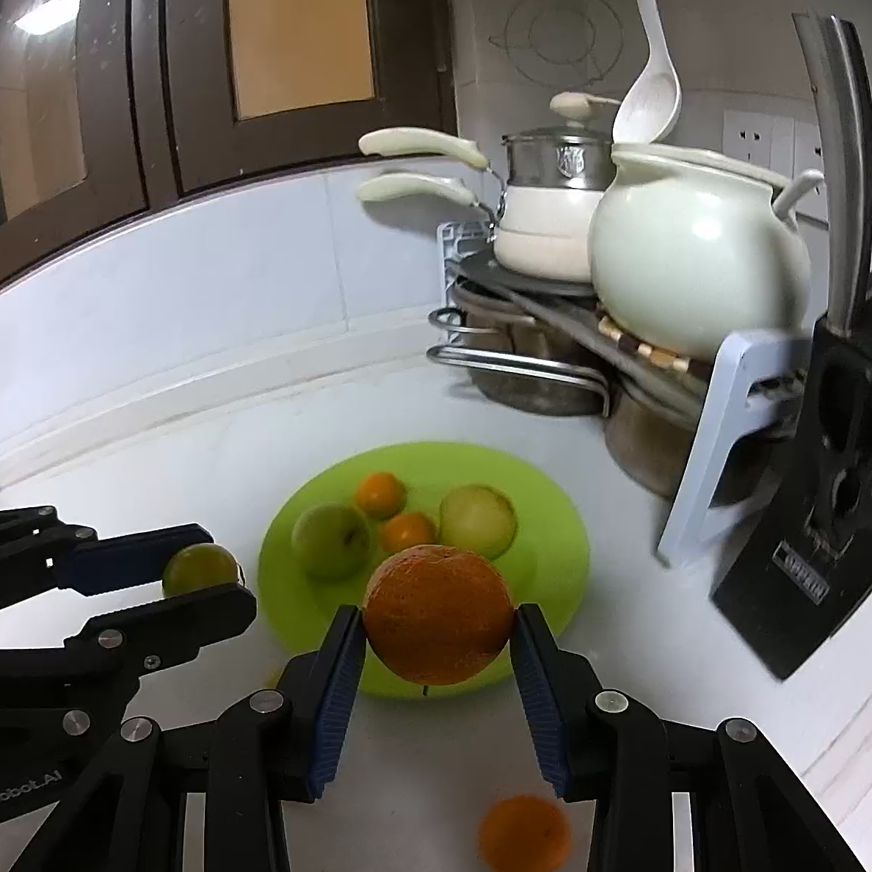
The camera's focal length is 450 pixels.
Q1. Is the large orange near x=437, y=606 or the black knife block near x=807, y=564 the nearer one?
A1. I'd say the large orange.

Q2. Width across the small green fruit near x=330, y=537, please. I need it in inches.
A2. My estimate is 2 inches.

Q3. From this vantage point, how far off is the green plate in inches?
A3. Depth: 11 inches.

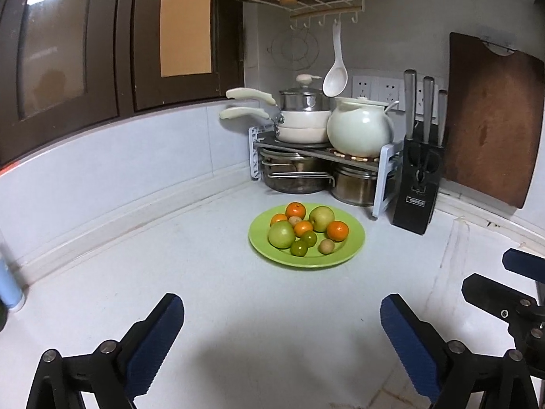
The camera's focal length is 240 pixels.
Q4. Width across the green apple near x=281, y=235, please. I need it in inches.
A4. My estimate is 2 inches.

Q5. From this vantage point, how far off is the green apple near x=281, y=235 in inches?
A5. Depth: 16 inches.

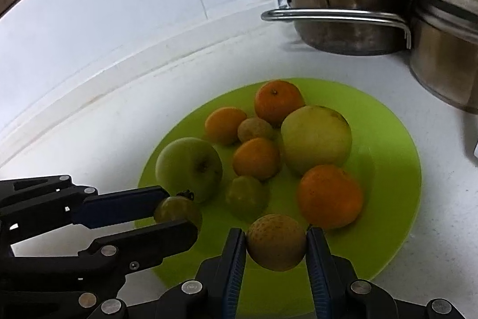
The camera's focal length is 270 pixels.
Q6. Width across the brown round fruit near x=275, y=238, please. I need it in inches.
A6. My estimate is 1 inch.

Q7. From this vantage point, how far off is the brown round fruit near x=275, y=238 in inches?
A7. Depth: 4 inches.

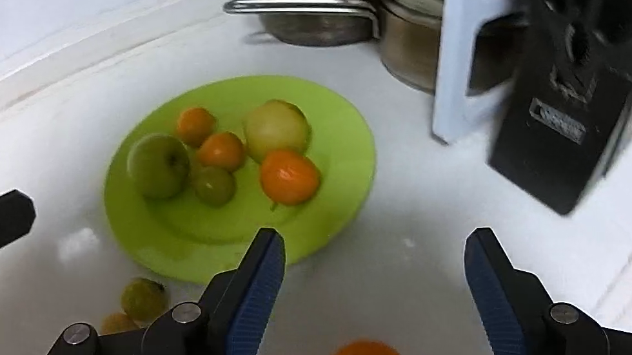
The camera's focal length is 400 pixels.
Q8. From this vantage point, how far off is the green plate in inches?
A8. Depth: 10 inches.

